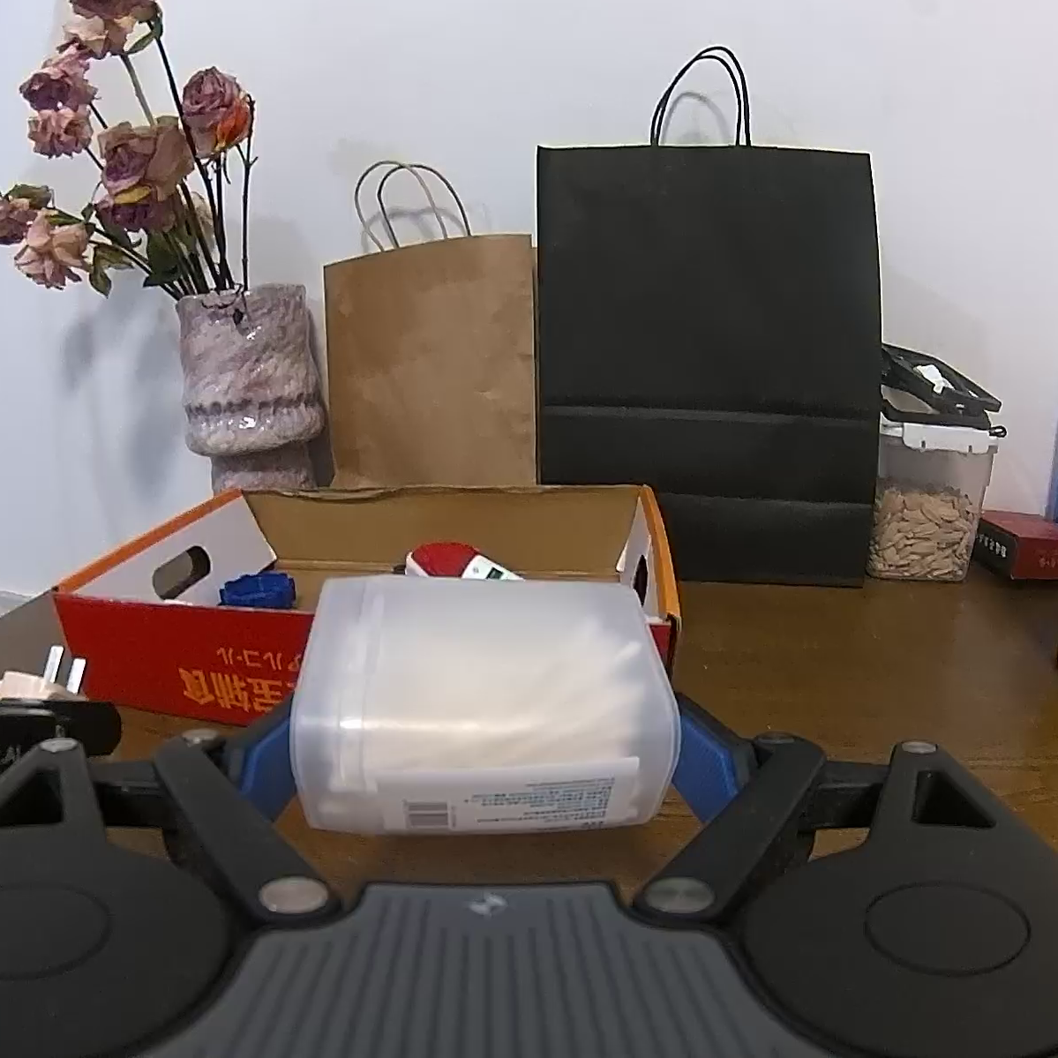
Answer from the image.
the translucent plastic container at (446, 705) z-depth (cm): 12
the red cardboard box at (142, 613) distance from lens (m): 0.29
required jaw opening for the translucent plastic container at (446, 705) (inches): 3
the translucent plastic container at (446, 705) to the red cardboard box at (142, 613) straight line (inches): 9
